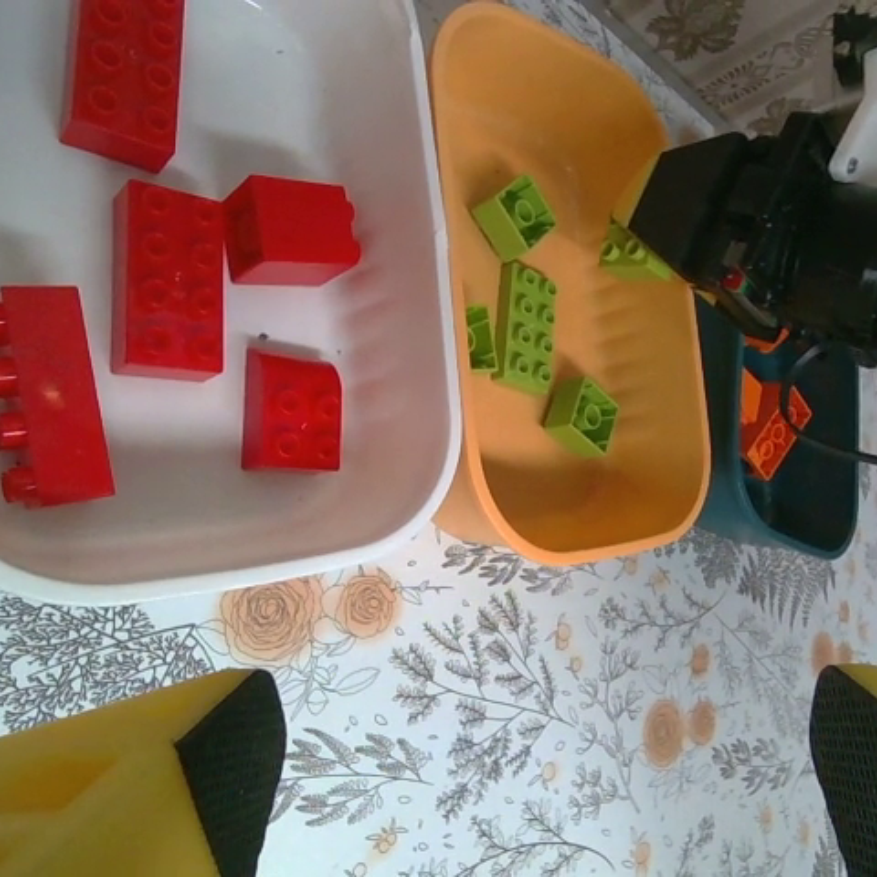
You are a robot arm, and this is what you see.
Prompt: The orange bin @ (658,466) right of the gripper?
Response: Yes

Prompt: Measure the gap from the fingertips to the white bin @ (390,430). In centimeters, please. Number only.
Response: 20.1

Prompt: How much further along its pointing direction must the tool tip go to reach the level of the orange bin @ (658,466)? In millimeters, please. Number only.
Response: 276

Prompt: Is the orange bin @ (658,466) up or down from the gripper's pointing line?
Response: down

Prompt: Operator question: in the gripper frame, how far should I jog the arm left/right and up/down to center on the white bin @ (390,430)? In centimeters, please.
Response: left by 5.9, down by 4.8

